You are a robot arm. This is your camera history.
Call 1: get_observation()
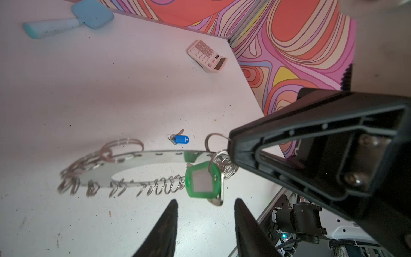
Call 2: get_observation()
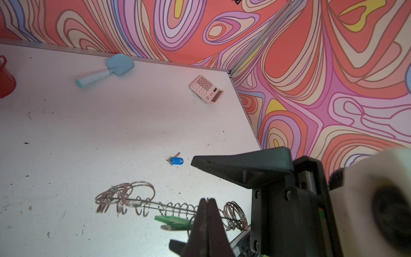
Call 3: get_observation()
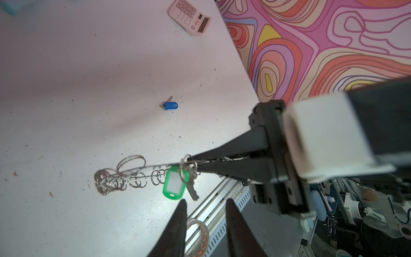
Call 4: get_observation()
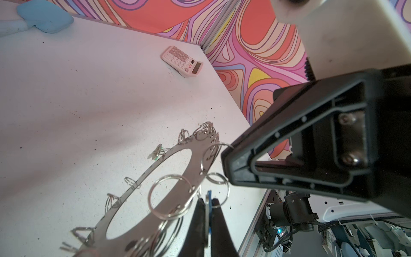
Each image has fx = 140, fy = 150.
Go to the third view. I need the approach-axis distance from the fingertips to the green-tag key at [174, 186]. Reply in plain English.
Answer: The green-tag key at [174, 186]: 1.7 inches.
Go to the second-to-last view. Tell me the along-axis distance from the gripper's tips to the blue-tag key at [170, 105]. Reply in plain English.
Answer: Approximately 14.5 inches.
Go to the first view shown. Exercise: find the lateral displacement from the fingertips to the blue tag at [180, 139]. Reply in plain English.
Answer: It's 2.6 inches to the left.
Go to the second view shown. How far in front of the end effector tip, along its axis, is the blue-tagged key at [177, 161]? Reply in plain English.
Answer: Close to 13.1 inches.
